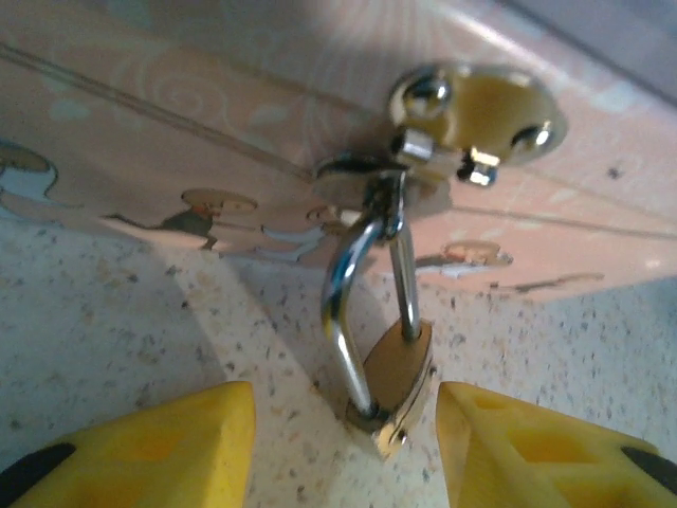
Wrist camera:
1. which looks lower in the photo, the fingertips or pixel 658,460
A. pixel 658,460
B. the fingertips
A
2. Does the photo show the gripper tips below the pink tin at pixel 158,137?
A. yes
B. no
A
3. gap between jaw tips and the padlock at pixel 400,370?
1.5 cm
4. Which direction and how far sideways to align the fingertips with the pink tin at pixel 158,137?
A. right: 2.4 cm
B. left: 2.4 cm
B
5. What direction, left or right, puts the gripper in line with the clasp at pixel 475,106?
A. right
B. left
A
